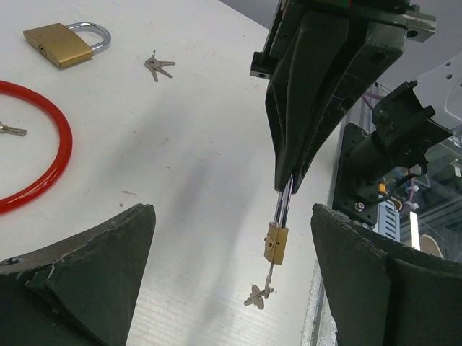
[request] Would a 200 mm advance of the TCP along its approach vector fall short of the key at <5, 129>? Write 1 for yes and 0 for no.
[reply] 0
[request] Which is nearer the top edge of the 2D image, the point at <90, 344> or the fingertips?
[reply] The fingertips
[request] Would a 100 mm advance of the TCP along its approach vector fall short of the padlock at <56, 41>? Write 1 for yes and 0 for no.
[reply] 1
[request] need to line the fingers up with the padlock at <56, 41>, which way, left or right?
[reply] Left
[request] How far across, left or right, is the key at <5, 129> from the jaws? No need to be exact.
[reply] 9 in to the left
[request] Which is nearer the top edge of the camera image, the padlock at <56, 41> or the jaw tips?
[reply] The padlock at <56, 41>
